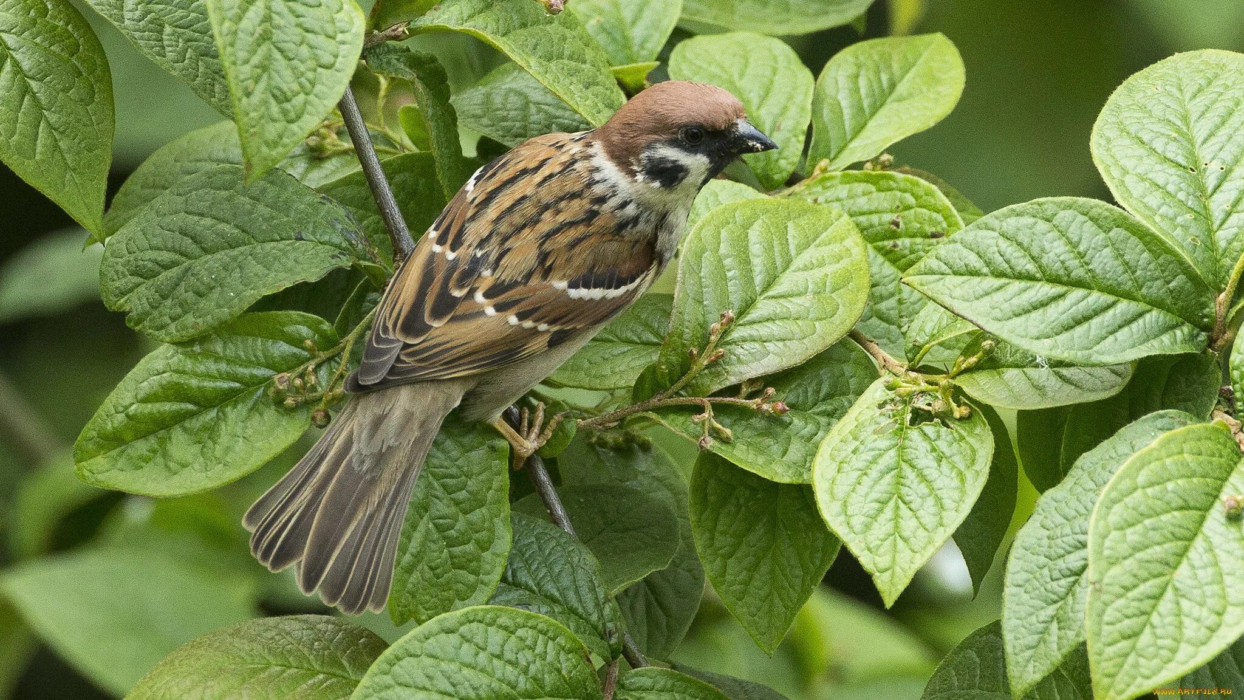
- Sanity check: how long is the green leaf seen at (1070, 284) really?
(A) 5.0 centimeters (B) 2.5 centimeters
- (A) 5.0 centimeters
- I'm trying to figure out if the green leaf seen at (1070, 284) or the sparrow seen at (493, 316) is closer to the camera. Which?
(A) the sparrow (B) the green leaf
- (B) the green leaf
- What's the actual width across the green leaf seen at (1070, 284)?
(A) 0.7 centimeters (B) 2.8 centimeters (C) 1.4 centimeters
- (B) 2.8 centimeters
